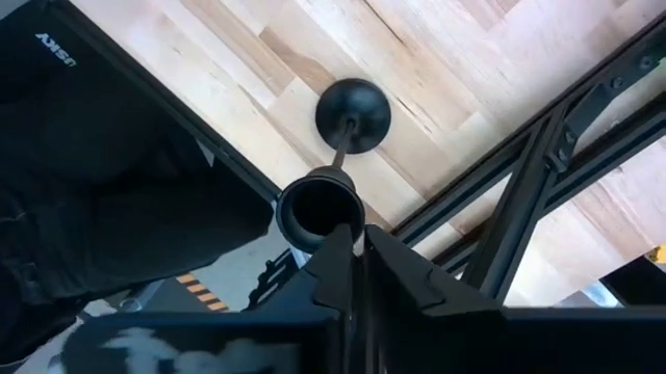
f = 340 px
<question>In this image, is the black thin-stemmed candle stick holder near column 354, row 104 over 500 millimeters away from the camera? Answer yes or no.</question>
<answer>No.</answer>
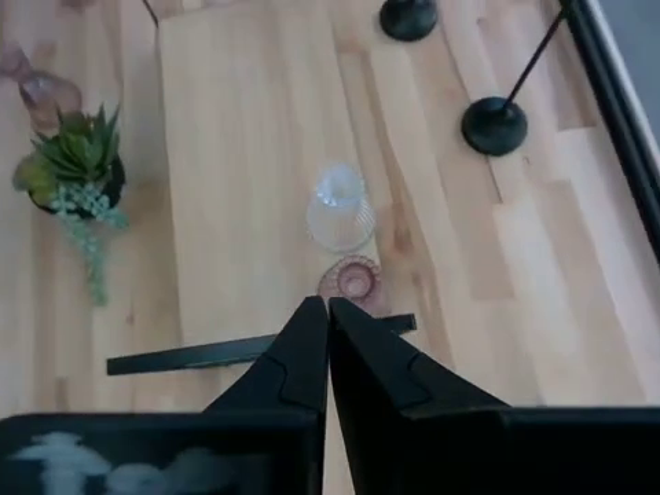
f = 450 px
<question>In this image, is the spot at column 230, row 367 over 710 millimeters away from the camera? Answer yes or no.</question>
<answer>No.</answer>
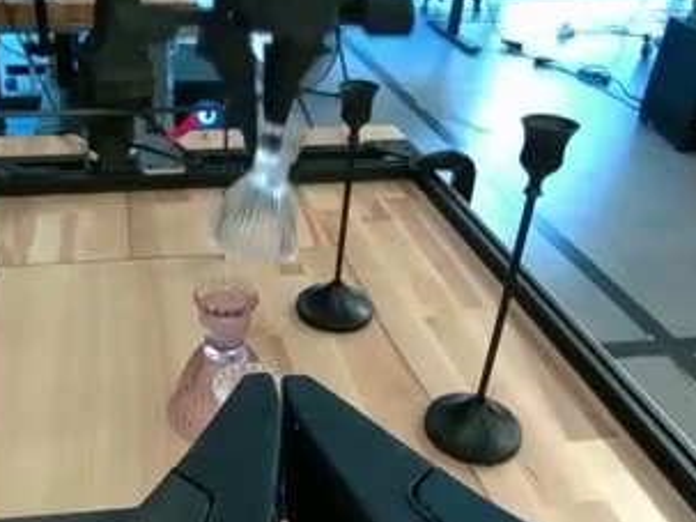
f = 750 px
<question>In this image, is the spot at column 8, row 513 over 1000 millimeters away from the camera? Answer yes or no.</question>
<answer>No.</answer>
